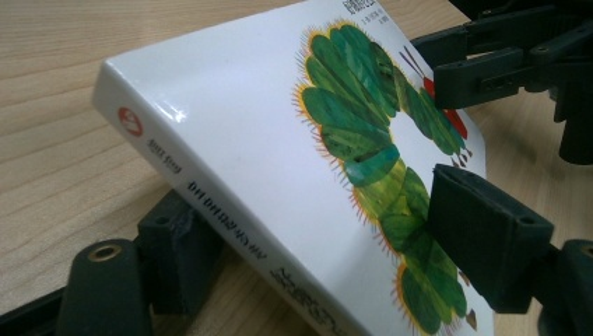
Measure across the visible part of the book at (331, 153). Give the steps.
Real size: about 12.0 cm
Opposite edges: (211, 28), (492, 320)
Size in pixels = sqrt((492 - 211)^2 + (320 - 28)^2) = 405 px
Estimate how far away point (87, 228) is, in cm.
8.6
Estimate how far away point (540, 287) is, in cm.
6.1
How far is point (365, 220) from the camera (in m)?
0.076
